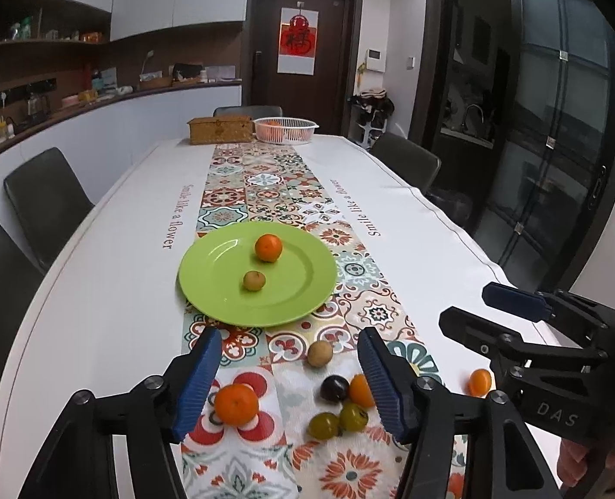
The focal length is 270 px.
Q: camera to the spot at pixel column 262, row 278 distance pls
Answer in centimeters.
A: 34.2 centimeters
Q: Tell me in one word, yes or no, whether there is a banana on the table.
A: No
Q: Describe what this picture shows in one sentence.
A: Black grippers reach over a long white table with a patterned runner, a green plate and several small round fruits, with chairs and a kitchen counter around it.
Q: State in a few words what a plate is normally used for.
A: Holding and serving food.
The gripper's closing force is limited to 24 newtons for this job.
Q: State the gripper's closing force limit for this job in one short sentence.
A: The closing force limit is 24 newtons.
